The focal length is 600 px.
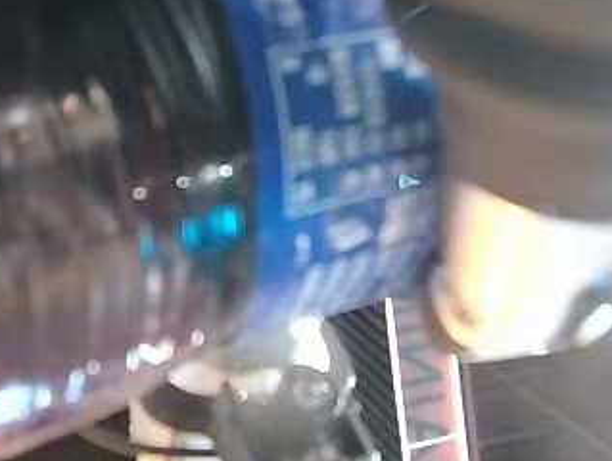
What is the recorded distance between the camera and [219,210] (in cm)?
6.7

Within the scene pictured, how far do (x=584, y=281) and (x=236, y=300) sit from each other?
0.045 metres

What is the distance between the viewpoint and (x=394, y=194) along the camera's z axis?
3.08 inches

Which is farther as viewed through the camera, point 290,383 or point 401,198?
point 290,383

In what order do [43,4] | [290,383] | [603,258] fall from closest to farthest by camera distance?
1. [43,4]
2. [603,258]
3. [290,383]

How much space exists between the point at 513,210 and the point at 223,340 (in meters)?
0.039

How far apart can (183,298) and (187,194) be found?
0.014 m

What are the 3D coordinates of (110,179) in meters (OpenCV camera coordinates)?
(-0.020, -0.005, 0.060)

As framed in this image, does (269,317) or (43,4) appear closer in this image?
(43,4)

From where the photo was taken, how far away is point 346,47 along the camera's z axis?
0.235ft

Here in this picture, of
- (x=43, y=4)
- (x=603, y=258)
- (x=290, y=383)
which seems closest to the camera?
(x=43, y=4)

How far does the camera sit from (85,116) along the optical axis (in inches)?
2.28

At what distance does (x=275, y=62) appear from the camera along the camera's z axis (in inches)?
2.67

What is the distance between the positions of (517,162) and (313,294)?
2.9 cm

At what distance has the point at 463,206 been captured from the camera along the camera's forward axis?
7.9 cm

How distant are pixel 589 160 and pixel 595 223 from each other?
0.034ft

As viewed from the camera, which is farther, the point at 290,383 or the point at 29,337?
the point at 290,383

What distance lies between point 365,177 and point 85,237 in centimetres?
3.5

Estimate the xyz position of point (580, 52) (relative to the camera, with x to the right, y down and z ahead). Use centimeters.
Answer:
(2.4, -1.6, 5.8)

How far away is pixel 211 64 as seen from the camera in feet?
0.213

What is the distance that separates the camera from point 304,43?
7.0 cm

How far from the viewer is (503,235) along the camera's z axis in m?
0.078

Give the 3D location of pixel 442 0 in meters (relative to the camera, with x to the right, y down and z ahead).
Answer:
(0.013, -0.023, 0.063)
